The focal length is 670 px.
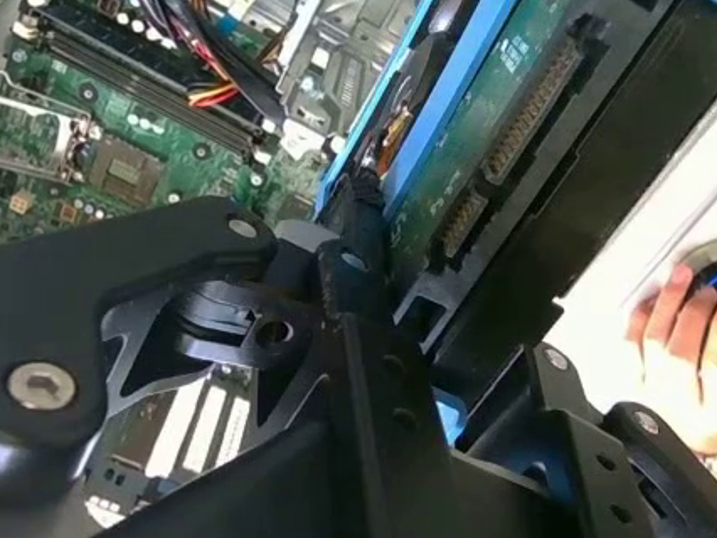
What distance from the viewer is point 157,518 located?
0.206ft

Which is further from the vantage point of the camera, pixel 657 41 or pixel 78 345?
pixel 657 41

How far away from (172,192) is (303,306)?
1.179 feet

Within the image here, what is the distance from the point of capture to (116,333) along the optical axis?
89 millimetres

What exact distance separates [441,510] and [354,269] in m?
0.056

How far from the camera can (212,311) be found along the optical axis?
10.3 centimetres

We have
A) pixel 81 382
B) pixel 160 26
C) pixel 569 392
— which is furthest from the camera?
pixel 160 26

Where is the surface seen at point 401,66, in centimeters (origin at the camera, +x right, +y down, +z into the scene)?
(1.3, -5.9, 19.7)

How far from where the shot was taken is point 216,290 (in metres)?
0.101

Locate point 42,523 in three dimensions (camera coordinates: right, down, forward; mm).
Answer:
(-30, 25, 64)

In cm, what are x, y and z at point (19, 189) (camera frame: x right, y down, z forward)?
(-22.6, -5.3, 44.8)

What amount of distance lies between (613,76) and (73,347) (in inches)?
3.37

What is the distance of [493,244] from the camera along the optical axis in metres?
0.119

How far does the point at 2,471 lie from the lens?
6.2cm

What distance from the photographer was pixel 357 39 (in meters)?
0.259

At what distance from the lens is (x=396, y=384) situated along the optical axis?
8.6 cm

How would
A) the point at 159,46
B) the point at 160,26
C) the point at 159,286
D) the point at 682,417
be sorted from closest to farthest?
the point at 159,286 → the point at 160,26 → the point at 159,46 → the point at 682,417

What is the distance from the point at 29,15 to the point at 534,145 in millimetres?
360

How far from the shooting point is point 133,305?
0.087 metres

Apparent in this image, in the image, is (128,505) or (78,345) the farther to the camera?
(128,505)

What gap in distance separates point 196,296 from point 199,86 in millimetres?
269

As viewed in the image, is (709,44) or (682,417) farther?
(682,417)

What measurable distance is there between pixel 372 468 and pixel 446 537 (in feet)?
0.034
